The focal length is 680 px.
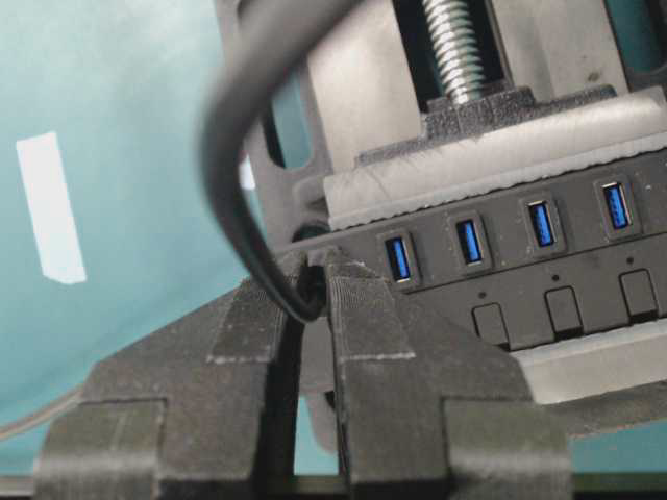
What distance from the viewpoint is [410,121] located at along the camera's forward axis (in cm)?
22.5

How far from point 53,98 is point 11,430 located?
0.13 m

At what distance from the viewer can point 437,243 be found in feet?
0.65

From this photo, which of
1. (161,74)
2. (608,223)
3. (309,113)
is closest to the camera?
(608,223)

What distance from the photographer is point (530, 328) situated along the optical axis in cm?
19.4

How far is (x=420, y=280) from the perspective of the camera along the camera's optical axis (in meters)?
0.20

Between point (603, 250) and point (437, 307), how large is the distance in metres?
0.05

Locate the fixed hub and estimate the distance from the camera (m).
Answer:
[500, 261], 0.195 m

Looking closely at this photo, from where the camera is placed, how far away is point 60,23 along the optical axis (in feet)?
0.90

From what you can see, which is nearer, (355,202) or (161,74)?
(355,202)

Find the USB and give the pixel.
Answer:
(303,302)

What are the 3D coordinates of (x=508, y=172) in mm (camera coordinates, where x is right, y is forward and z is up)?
(47, 196, 27)

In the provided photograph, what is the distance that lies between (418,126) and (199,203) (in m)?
0.09

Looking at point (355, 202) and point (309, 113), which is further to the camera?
point (309, 113)

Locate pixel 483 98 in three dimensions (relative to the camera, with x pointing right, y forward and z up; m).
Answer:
(0.041, 0.205, 0.051)

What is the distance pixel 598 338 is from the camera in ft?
0.63

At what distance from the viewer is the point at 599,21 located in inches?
8.59

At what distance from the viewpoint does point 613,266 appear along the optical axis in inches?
7.54
